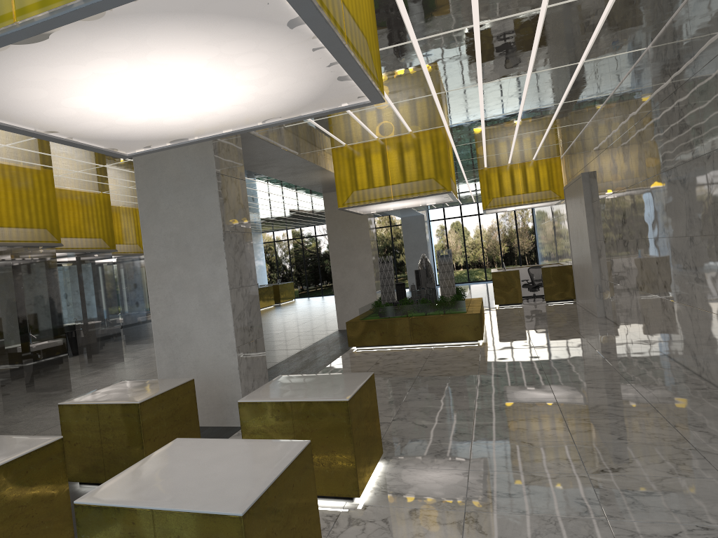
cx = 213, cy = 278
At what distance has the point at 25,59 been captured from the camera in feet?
12.8

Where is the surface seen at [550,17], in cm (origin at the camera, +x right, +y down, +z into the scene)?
(504, -389, 895)

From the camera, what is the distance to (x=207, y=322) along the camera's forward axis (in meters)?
10.4

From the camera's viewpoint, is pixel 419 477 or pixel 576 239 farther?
pixel 576 239

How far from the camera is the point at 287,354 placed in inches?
721

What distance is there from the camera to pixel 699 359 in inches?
399

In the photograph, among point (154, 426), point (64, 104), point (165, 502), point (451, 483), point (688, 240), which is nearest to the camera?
point (165, 502)

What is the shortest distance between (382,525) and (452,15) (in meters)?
6.88

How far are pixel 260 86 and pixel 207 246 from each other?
17.9 ft

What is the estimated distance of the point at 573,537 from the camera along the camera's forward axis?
521 centimetres

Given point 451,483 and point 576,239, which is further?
point 576,239

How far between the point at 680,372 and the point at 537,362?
261 cm

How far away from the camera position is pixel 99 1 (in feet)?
10.4

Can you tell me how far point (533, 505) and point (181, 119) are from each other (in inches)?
202

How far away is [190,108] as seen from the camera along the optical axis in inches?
214

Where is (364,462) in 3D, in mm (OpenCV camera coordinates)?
(1695, 2078, 6731)

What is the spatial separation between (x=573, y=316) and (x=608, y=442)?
14.1m

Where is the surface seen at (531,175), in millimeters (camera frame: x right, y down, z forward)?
(13119, -4239, 24693)

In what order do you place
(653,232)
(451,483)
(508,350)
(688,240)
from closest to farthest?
(451,483) < (688,240) < (653,232) < (508,350)

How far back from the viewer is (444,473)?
7.05 meters

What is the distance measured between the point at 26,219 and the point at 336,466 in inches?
426

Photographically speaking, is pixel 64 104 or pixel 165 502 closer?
pixel 165 502

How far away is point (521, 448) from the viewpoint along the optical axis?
760cm
